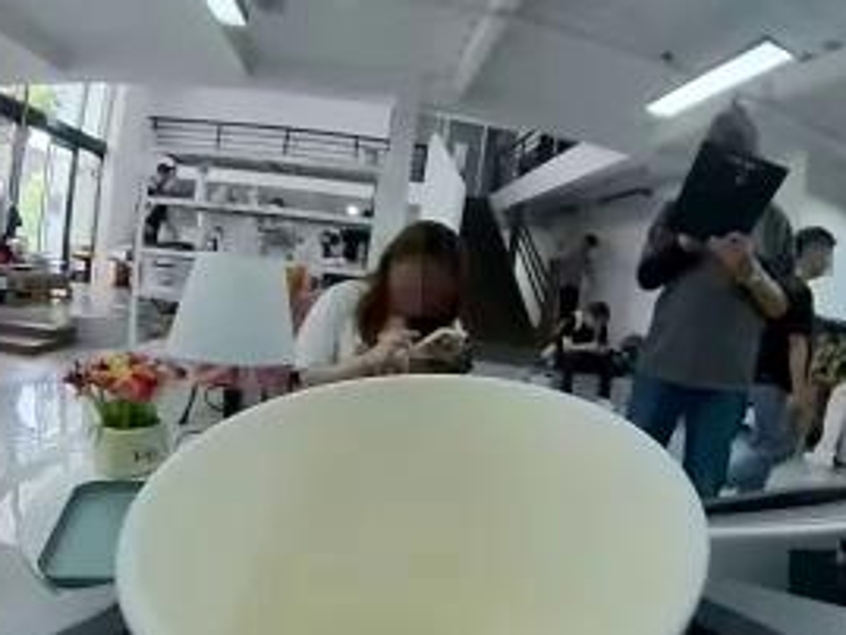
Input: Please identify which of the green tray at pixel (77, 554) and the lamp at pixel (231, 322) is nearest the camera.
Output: The green tray
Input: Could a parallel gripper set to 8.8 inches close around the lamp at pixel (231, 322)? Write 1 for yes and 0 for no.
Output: 1
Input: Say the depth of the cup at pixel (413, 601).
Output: 3.8 inches
